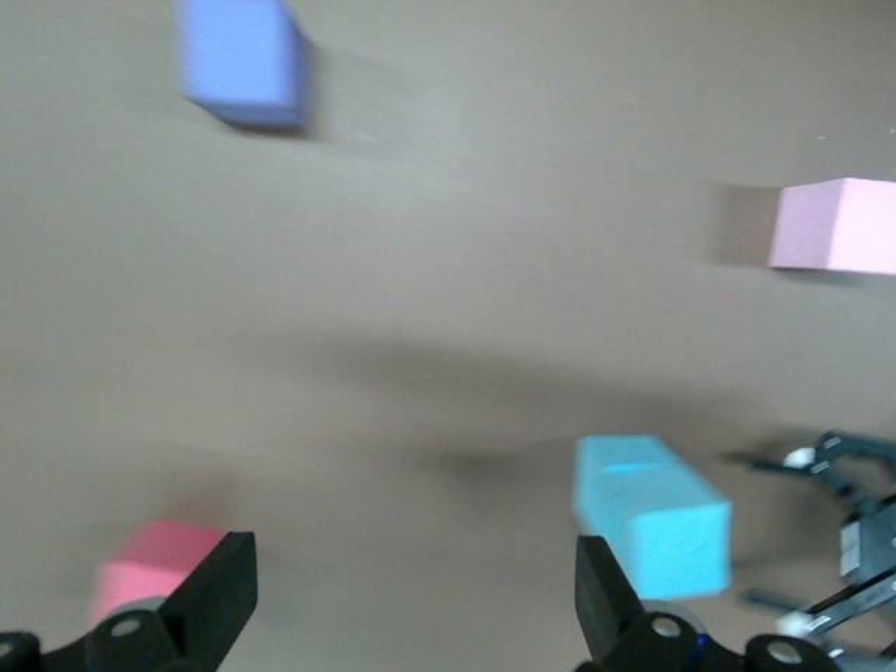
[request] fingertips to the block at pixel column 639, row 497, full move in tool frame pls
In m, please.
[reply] right: 0.126 metres, down: 0.049 metres, forward: 0.167 metres
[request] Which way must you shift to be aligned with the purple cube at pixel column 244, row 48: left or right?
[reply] left
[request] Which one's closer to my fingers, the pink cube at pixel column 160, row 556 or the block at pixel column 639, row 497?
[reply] the block
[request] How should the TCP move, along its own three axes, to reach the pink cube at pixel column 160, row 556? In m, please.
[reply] left: 0.201 metres, down: 0.112 metres, forward: 0.214 metres
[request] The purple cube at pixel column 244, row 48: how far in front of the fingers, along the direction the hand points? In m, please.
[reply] 0.168 metres
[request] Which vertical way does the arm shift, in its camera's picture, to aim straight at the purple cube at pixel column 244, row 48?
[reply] up
